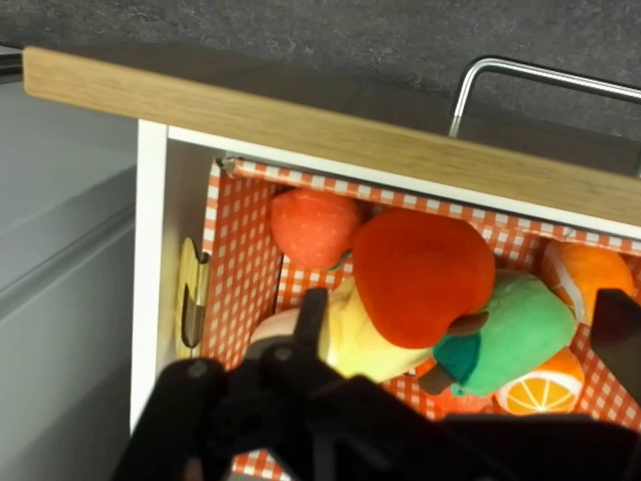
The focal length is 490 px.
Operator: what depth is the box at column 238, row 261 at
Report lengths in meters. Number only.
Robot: 0.272
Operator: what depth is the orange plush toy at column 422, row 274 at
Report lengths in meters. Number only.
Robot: 0.242
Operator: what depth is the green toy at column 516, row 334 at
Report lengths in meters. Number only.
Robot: 0.265
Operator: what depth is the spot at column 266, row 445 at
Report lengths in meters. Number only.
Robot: 0.120
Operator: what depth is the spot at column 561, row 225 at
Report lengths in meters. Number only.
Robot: 0.217
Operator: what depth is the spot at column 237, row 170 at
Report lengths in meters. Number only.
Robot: 0.229
